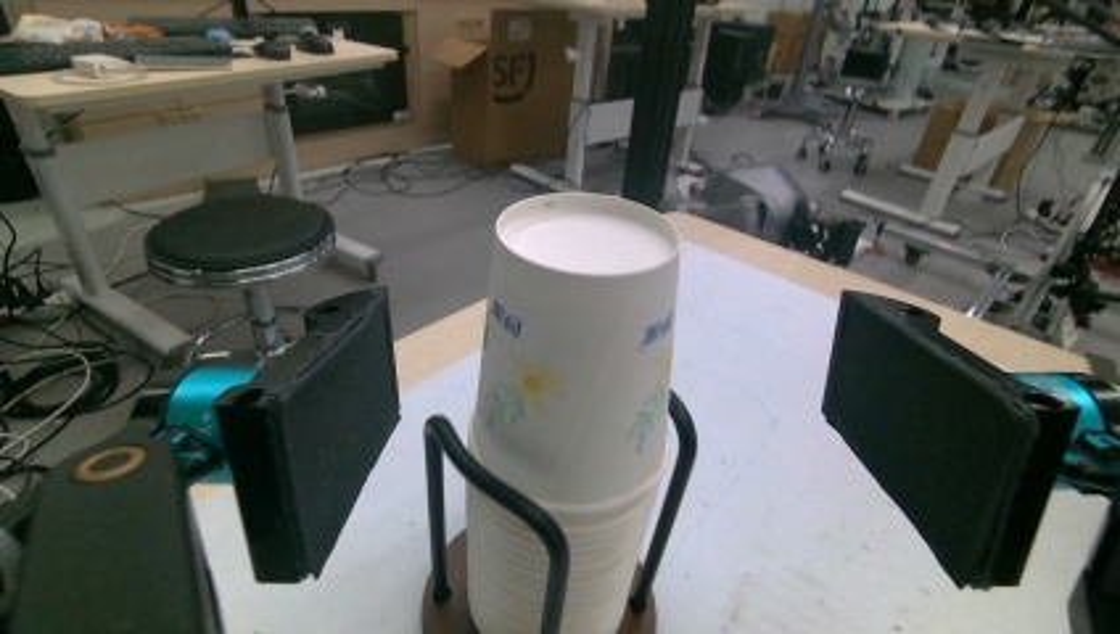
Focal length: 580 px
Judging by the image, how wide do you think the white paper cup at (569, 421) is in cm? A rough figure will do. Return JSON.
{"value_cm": 6}
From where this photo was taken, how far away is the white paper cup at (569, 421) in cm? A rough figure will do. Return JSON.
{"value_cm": 16}
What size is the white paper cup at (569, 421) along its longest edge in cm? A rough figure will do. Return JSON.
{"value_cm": 10}
